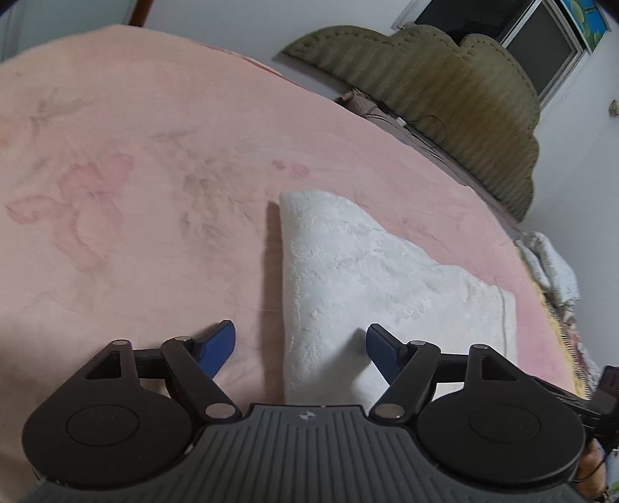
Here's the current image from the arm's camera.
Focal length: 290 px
Q1. How far away from the viewer does the spot at pixel (x=373, y=269) sit?
A1. About 0.189 metres.

Q2. what is distance of the spot at pixel (x=396, y=244) to the camera
A2. About 0.220 metres.

Q3. Is it the spot at pixel (x=85, y=227) or the spot at pixel (x=227, y=409) that's farther from the camera?
A3. The spot at pixel (x=85, y=227).

Q4. In three-dimensional space, how far apart are the spot at pixel (x=85, y=227) and the spot at pixel (x=409, y=92)?
A4. About 1.486 metres.

Q5. Can you estimate how far the spot at pixel (x=194, y=254) is from the spot at pixel (x=373, y=269)?
A5. About 0.118 metres.

Q6. What's the depth to the spot at pixel (x=409, y=92)?
A6. About 1.190 metres.

Q7. If you stretched a string from the spot at pixel (x=338, y=351) straight to the spot at pixel (x=227, y=409), how long would it be?
A7. About 0.089 metres.

